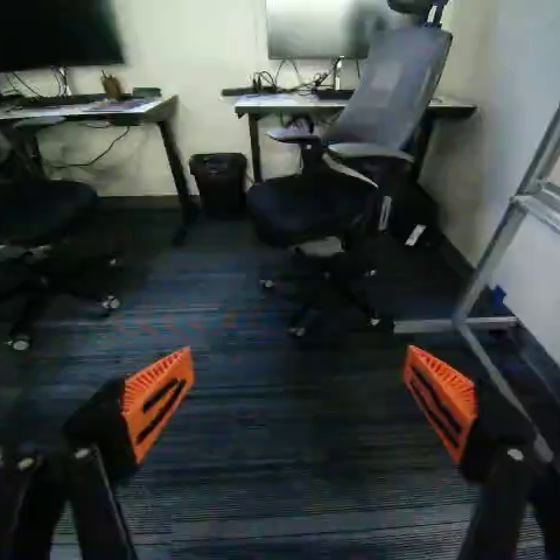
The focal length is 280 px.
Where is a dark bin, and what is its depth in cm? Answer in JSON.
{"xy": [217, 172], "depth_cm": 186.0}
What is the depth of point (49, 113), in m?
1.327
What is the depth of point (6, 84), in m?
1.653
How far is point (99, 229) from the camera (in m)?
1.957
